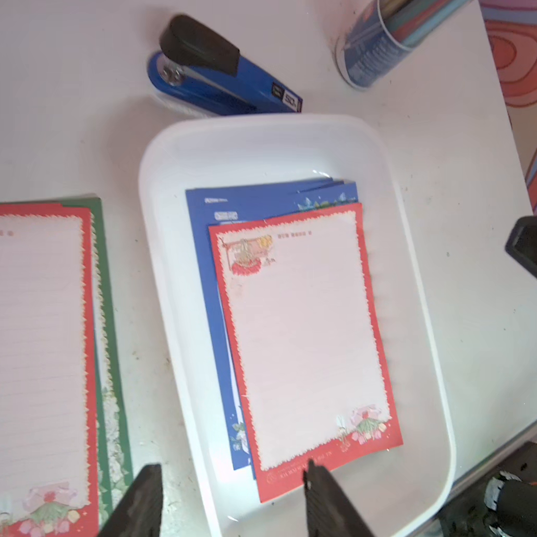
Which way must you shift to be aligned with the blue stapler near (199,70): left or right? left
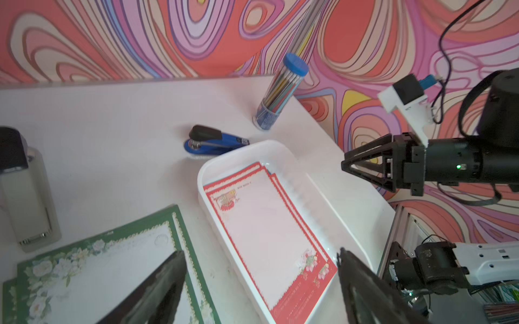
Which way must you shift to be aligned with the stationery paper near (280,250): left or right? right
